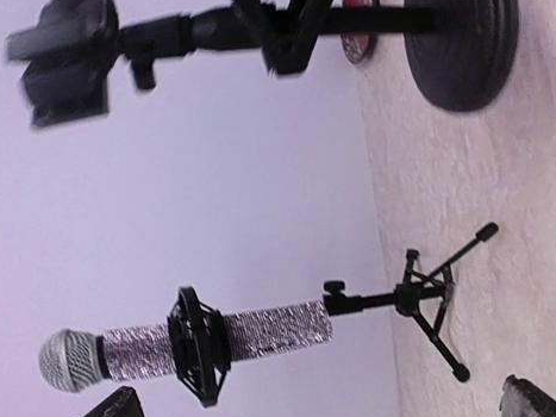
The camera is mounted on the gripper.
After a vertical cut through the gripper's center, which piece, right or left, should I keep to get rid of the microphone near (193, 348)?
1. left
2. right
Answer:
2.
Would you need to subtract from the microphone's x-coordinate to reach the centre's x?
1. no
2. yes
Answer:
1.
